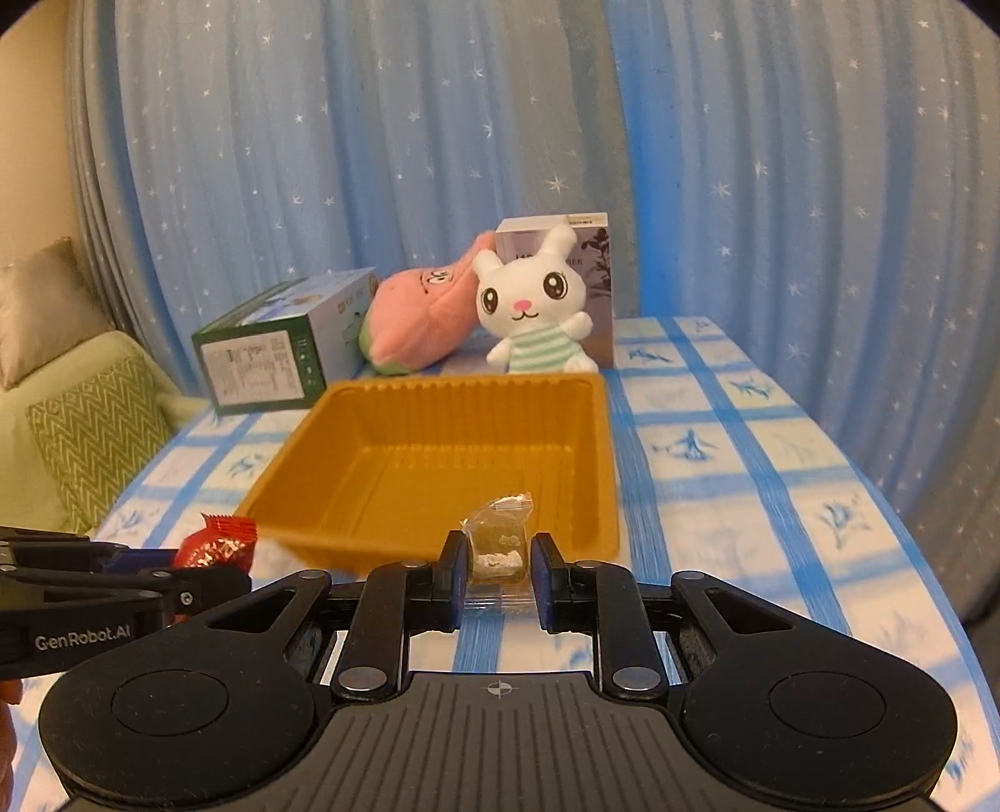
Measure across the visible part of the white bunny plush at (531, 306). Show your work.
Real size ≈ 12.1 cm
Endpoints: (478, 317), (585, 297)
Size in the image = sqrt((585 - 478)^2 + (317 - 297)^2) = 109 px
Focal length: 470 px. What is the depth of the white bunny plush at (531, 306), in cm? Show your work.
Depth = focal length * real size / size in the image = 470 * 12.1 / 109 = 52.2 cm
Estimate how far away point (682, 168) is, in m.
0.616
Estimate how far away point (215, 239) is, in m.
0.954
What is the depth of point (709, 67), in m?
0.493
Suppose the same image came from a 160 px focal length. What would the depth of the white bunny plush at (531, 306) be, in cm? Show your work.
Depth = focal length * real size / size in the image = 160 * 12.1 / 109 = 17.8 cm
